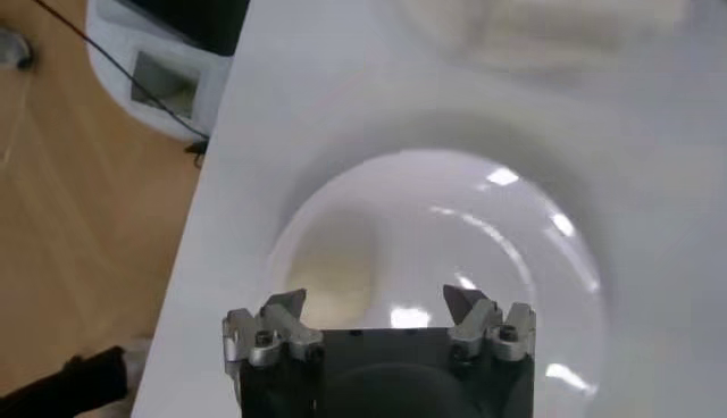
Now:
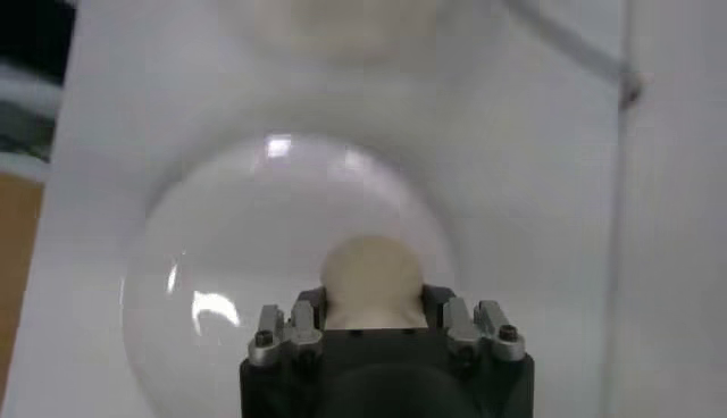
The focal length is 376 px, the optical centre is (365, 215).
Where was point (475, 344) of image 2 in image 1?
on the gripper
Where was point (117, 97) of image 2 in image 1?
[277, 87]
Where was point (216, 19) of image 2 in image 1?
[384, 17]
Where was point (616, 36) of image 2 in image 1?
out of view
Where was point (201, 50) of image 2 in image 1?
[364, 48]
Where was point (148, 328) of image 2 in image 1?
hidden
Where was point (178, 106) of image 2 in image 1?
[333, 104]
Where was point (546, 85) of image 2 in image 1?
out of view
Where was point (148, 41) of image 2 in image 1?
[314, 33]
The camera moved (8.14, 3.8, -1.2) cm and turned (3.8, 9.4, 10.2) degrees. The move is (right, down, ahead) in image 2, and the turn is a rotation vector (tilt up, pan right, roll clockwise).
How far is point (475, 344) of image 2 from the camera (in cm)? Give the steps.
Same point in image 1: it moves with the camera, so can't triangulate
Depth ≈ 15.0 cm
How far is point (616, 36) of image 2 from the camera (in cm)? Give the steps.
Same point in image 1: out of view, so can't triangulate
Depth ≈ 43.1 cm
